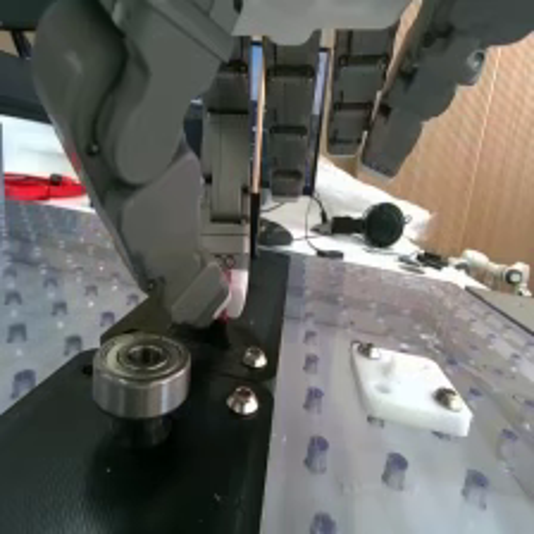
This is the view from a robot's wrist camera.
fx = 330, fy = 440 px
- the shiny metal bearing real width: 22 millimetres
